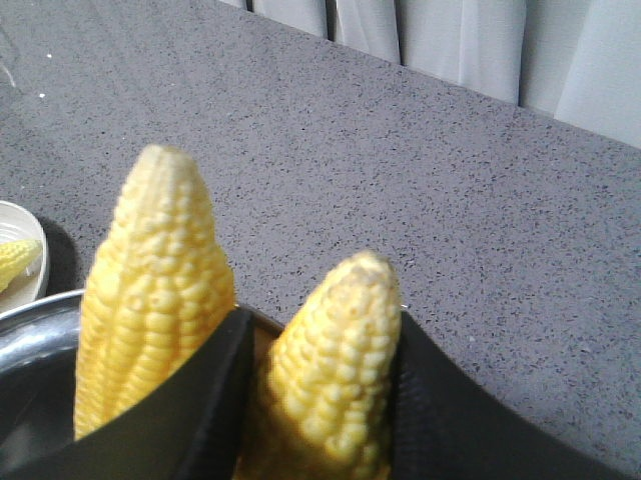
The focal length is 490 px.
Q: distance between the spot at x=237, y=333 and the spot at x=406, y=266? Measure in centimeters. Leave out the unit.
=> 24.2
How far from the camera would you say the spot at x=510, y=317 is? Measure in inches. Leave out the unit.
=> 11.6
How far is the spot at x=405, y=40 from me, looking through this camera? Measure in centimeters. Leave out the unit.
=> 45.2
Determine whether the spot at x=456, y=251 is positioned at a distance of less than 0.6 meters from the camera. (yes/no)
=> yes
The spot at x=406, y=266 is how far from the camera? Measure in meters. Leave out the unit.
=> 0.329
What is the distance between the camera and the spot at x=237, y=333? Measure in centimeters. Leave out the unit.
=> 9.9
